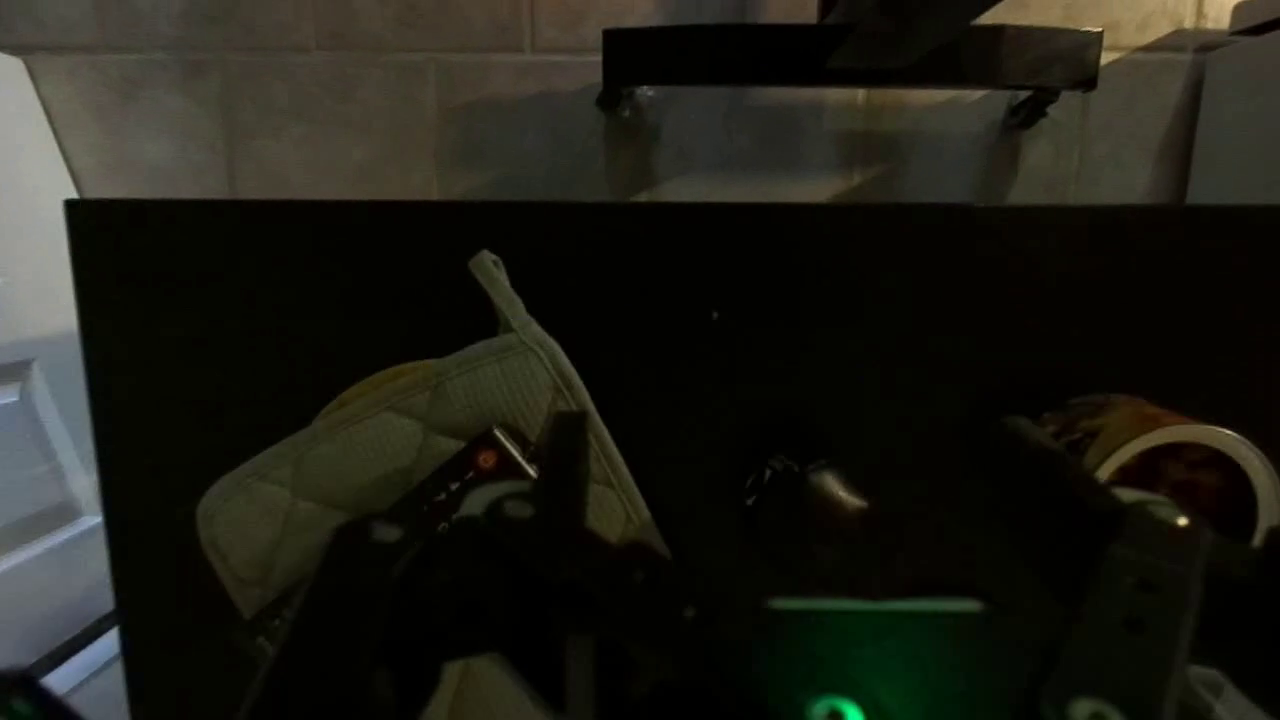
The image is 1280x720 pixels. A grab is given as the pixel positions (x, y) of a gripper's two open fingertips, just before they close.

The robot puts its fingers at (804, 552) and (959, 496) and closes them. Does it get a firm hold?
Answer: No

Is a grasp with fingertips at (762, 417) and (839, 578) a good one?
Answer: Yes

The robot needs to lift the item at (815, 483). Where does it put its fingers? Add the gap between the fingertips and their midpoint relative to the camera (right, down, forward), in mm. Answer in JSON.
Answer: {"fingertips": [[729, 534], [870, 466]], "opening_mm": 75, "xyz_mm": [74, 66, 352]}

